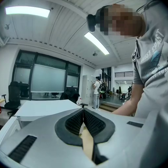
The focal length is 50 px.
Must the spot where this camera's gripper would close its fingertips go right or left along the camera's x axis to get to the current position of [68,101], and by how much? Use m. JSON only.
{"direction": "left", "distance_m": 0.196}

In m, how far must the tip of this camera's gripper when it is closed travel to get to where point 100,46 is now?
1.809

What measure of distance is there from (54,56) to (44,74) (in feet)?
3.349

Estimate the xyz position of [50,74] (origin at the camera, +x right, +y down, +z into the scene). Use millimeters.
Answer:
(-1658, -509, 2200)

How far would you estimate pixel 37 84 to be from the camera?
69.56 inches

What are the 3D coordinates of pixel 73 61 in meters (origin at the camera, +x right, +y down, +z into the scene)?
(-0.610, -1.298, 2.678)

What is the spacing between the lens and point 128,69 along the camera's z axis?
3621 millimetres

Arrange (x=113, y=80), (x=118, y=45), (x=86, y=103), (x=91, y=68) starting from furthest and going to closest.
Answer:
(x=113, y=80), (x=91, y=68), (x=86, y=103), (x=118, y=45)

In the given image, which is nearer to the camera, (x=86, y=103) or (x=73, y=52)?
(x=73, y=52)

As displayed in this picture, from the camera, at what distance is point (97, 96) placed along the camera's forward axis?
2.520 metres

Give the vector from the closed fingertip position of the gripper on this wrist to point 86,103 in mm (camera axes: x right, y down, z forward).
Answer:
(158, 1063, 2656)

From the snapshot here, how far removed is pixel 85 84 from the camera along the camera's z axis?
281.9 cm

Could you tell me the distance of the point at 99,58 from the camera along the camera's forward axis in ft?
8.640

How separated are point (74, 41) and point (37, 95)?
9.288 feet

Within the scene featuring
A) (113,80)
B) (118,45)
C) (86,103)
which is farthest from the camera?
(113,80)

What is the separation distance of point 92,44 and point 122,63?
1.971m

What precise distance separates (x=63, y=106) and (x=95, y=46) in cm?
230.0

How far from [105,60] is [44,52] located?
3280 mm

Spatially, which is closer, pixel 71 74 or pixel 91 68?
pixel 71 74

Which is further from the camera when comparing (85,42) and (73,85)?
(73,85)

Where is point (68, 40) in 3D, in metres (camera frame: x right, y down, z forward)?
(-0.571, -1.666, 1.476)

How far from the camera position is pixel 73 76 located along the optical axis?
3092 mm

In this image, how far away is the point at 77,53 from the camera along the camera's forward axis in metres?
2.278

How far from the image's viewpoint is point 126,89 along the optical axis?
404.7cm

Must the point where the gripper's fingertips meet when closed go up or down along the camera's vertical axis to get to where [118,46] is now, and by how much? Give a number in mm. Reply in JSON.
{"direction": "up", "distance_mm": 1554}

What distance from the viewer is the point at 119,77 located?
4.167 meters

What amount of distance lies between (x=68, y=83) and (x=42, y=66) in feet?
5.590
